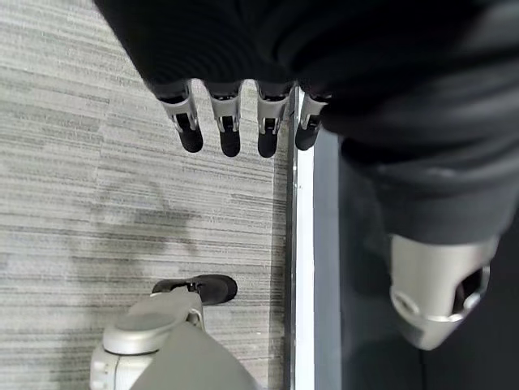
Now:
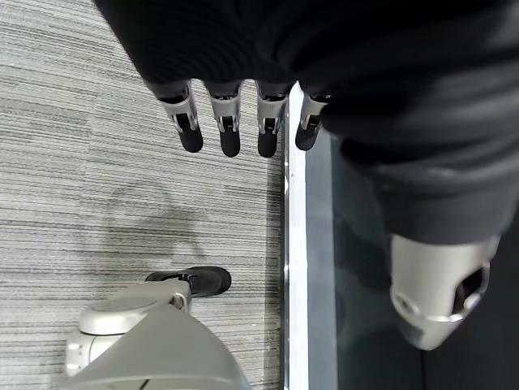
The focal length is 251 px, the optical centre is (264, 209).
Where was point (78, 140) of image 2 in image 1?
[89, 147]
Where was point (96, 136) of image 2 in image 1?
[107, 143]
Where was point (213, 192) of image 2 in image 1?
[220, 200]
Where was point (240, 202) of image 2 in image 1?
[246, 211]
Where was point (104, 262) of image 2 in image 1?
[113, 269]
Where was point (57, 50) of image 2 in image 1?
[70, 56]
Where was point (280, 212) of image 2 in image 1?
[285, 221]
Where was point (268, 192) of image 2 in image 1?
[274, 201]
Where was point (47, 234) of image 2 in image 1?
[58, 241]
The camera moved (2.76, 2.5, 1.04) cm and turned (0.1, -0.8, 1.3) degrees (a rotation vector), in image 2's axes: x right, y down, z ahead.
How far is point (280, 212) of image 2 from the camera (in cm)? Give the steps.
Same point in image 1: (285, 221)
Lens distortion: small
With the camera's turn undone = (285, 221) rotated by (-0.1, 0.8, -1.3) degrees = (289, 221)
Disparity in x = 289 - 280 = 9 px, too small to triangulate
Depth by eye: about 69.1 cm
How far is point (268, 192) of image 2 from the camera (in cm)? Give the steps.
Same point in image 1: (274, 201)
Lens distortion: small
With the camera's turn undone = (274, 201) rotated by (-0.1, 0.8, -1.3) degrees = (277, 201)
Disparity in x = 277 - 268 = 9 px, too small to triangulate
Depth by eye: about 68.9 cm
